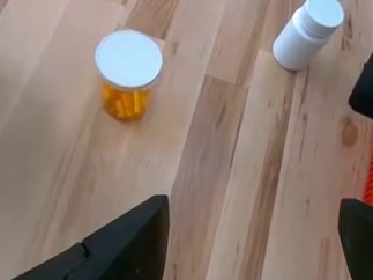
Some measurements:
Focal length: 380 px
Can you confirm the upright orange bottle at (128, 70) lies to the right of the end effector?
No.
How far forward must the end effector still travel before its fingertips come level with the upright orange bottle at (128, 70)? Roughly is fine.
I'd say 6 inches.
